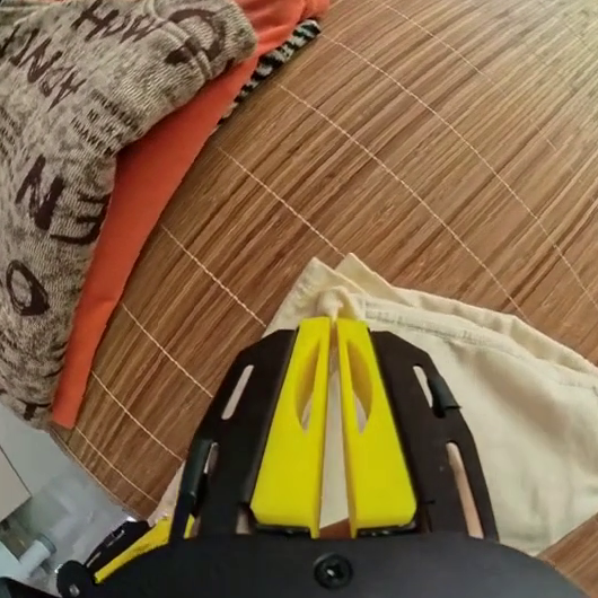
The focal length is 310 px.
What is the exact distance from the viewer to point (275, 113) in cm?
19.5

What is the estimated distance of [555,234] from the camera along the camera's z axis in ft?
0.561

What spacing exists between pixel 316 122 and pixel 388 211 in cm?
7.7

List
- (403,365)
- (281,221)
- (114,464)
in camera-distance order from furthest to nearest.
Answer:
(114,464), (281,221), (403,365)

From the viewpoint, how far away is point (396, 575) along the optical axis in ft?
0.122

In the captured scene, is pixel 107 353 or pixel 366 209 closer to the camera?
pixel 366 209

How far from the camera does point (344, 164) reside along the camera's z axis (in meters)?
0.190

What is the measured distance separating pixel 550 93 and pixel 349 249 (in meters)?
0.204

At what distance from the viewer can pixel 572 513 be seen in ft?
0.465

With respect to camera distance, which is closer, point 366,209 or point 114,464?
point 366,209

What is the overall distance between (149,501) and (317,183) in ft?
0.976

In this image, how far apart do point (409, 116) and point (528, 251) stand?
12.1 centimetres

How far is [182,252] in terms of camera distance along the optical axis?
0.692ft

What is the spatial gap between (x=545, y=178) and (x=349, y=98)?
14.7 cm

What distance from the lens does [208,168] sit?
0.204 m

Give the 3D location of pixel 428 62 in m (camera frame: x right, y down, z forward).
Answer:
(0.084, -0.170, 0.175)

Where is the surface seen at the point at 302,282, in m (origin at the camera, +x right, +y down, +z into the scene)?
(0.002, -0.009, 0.174)

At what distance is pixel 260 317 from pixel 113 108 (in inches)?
5.79

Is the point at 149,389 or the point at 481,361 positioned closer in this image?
the point at 481,361

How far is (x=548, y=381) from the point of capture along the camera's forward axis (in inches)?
5.95

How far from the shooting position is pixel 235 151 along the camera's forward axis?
201 millimetres

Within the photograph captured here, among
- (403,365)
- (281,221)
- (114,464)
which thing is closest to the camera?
(403,365)

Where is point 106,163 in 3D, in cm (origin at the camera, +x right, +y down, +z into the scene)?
(-9.5, -6.7, 13.3)
